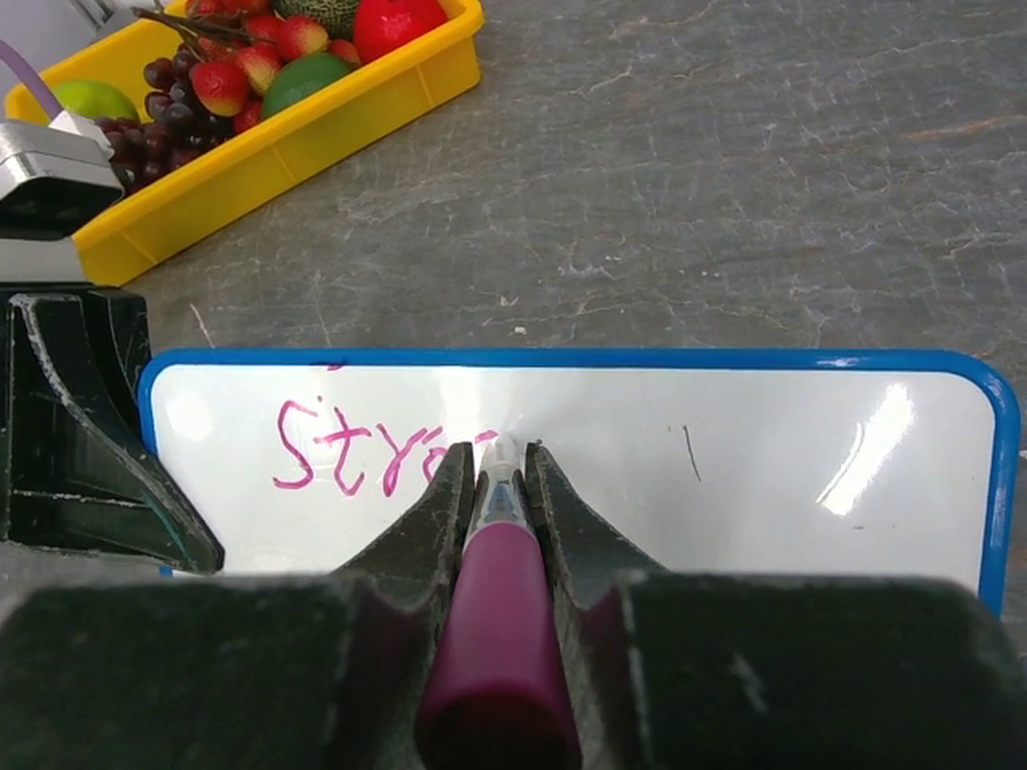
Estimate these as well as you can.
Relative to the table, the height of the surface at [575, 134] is 0.000 m.
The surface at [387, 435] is 0.132 m above the table.
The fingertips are 0.186 m off the table.
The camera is 0.322 m above the table.
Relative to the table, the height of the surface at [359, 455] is 0.128 m.
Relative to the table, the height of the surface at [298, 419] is 0.135 m.
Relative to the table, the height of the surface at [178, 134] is 0.048 m.
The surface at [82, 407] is 0.150 m above the table.
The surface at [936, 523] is 0.124 m above the table.
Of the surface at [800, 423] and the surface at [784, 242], the surface at [784, 242] is lower.
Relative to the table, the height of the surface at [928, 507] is 0.126 m.
